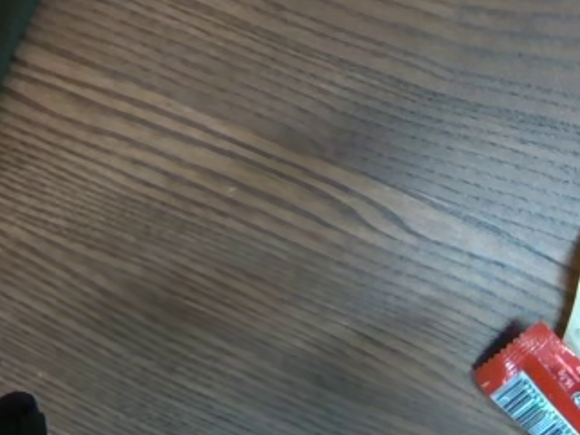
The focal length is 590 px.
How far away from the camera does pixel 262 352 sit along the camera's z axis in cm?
22.3

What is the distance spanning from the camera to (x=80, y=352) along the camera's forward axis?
0.232 meters

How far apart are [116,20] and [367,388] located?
0.173 metres

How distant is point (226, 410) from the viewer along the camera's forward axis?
0.224 meters

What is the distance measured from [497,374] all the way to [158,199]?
143mm

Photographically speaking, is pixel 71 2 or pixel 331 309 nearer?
pixel 331 309

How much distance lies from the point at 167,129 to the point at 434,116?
0.103m

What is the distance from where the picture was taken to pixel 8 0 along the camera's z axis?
0.223 meters

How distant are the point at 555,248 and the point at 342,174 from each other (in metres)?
0.085

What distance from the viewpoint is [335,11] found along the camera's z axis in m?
0.229

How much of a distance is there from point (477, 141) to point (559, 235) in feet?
0.154

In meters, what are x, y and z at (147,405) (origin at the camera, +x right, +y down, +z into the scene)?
(-0.053, 0.071, 0.228)

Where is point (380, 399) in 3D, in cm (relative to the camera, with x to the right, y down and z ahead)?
(3.4, 6.8, 21.7)

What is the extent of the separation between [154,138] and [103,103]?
0.025 metres

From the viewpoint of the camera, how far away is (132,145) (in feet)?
0.771

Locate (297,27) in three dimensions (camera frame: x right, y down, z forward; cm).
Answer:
(0.3, -7.4, 23.0)

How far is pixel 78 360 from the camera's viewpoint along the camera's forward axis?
232mm

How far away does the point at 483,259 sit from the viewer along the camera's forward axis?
0.215 meters

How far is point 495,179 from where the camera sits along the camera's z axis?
0.711 feet
